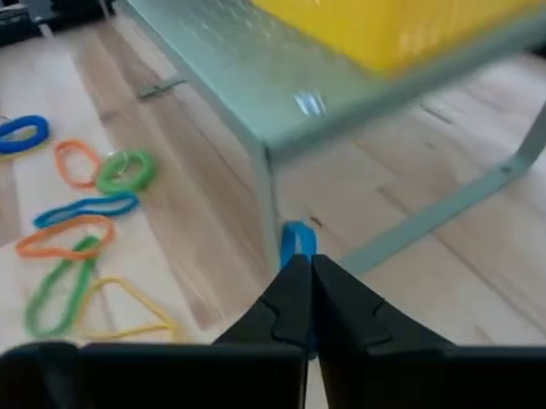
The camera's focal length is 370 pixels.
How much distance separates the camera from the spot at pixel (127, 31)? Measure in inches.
20.6
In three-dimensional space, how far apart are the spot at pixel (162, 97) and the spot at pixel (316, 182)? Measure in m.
0.210
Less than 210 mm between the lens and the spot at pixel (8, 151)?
nope
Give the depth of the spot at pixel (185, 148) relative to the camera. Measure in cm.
33.2
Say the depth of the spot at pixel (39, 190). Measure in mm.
316
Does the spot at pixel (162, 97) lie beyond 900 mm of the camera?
nope
